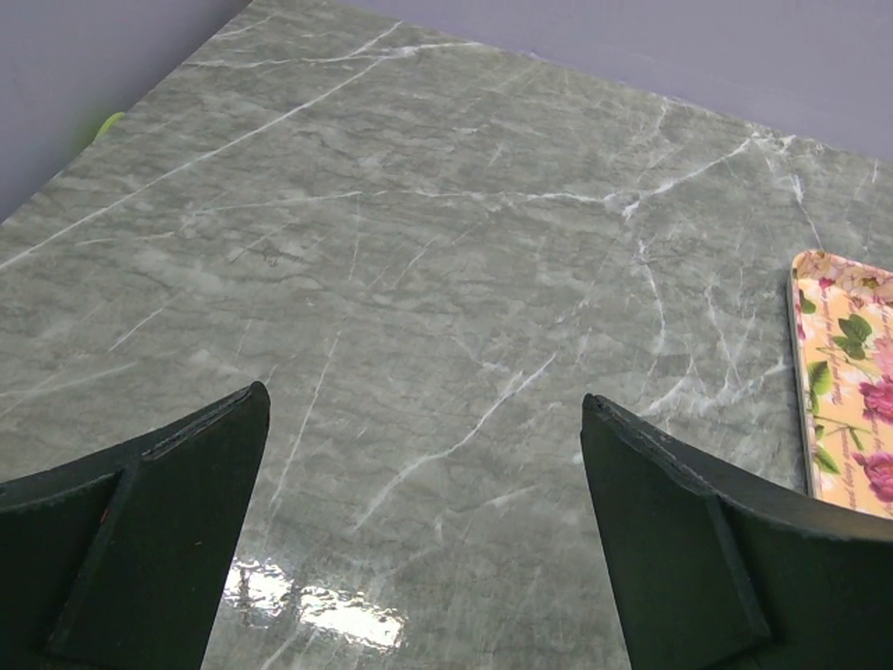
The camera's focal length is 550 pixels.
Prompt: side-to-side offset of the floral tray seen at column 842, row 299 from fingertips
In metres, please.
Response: Probably 0.246 metres right.

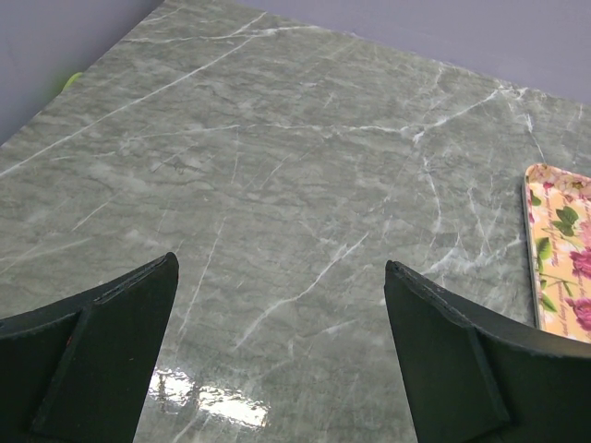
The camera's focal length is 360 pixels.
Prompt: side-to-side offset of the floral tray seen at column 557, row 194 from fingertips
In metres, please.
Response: Probably 0.246 metres right.

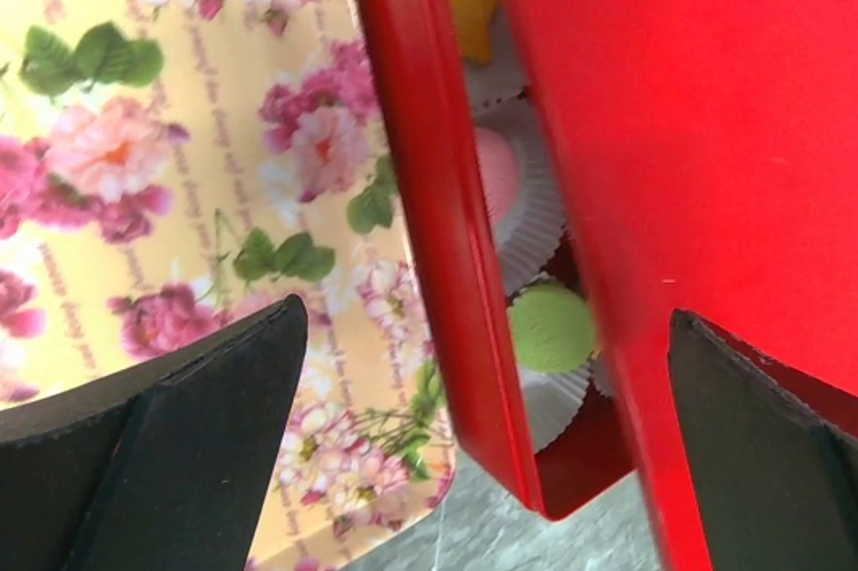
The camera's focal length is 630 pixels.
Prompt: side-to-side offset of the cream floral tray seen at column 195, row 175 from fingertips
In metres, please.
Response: Probably 0.100 metres left.

